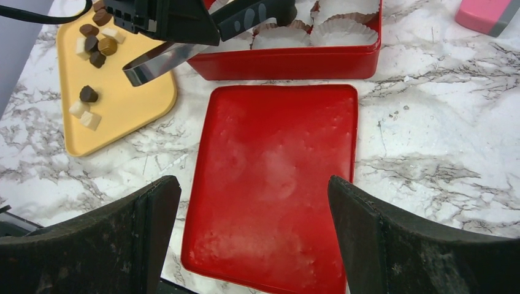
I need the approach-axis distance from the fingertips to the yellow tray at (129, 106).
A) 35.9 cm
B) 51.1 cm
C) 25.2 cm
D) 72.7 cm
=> C
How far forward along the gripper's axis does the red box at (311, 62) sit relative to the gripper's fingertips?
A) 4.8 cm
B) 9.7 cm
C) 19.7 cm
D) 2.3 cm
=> C
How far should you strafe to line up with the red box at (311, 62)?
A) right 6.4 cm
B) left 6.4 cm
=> A
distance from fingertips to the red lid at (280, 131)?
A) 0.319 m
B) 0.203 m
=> B
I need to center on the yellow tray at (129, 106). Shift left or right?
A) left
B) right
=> A
